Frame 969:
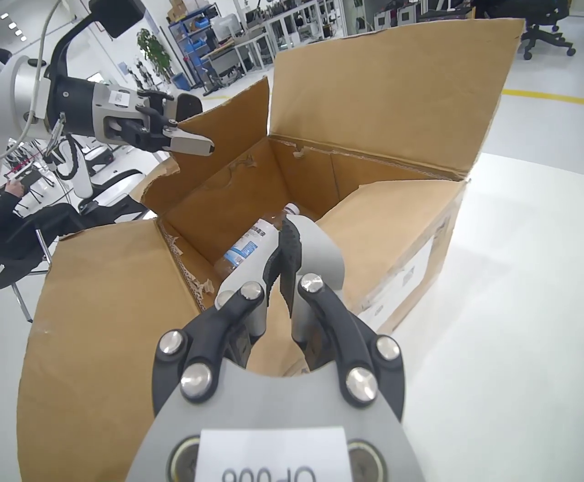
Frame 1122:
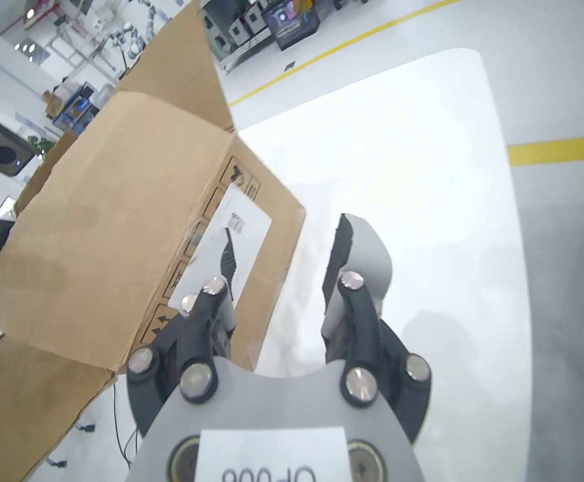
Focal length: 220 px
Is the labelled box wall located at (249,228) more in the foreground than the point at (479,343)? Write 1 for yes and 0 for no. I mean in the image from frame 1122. 0
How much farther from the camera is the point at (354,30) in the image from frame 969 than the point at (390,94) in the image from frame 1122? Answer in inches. 96.3 inches
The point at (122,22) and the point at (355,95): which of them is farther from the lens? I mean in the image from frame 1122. the point at (122,22)
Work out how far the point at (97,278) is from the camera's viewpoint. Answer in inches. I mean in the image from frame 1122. 6.4 inches
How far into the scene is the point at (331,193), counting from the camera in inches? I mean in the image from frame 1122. 12.8 inches
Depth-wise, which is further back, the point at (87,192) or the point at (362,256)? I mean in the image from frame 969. the point at (87,192)
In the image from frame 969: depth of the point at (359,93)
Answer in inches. 9.0 inches
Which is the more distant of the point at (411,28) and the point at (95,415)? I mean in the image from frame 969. the point at (411,28)
